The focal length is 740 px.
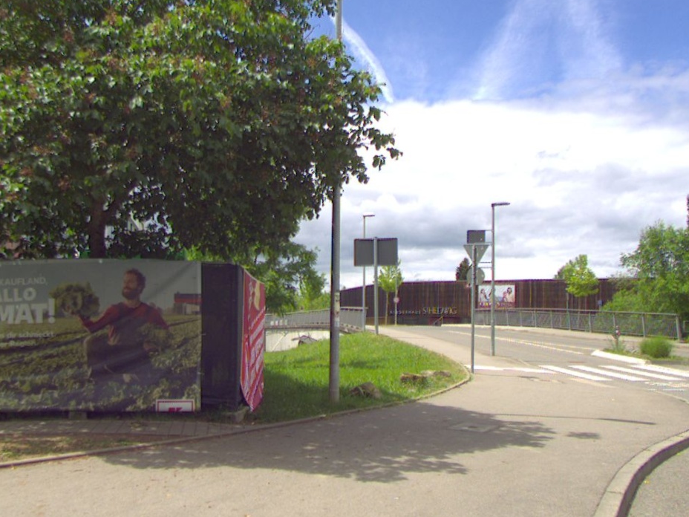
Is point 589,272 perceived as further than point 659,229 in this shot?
Yes

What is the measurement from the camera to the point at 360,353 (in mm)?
24259

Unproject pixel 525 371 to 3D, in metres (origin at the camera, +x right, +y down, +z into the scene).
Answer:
(4.74, 2.91, 20.26)

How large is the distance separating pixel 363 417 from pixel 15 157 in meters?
5.52

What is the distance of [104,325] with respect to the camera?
914cm

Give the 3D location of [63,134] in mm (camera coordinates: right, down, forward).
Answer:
(-2805, -1199, 7142)

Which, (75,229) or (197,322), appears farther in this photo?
(75,229)

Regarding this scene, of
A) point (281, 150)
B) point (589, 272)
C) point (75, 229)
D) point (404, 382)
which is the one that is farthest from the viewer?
point (589, 272)

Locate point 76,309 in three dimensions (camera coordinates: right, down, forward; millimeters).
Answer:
(-3445, 616, 9100)

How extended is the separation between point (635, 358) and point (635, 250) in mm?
20029

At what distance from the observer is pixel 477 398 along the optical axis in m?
12.8

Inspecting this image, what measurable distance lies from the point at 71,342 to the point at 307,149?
149 inches

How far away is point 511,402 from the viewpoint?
40.9 feet

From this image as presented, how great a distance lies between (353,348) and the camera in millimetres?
28794

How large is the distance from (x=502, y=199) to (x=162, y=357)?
60.7 feet

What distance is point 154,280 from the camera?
9.37 m

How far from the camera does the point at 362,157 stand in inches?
345

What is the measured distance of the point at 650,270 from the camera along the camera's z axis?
142 ft

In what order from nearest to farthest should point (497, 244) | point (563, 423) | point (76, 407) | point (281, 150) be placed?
point (281, 150), point (76, 407), point (563, 423), point (497, 244)

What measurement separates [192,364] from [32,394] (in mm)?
2084

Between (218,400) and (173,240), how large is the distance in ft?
12.8

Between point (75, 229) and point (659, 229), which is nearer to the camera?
point (75, 229)

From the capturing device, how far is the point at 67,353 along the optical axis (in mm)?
9012
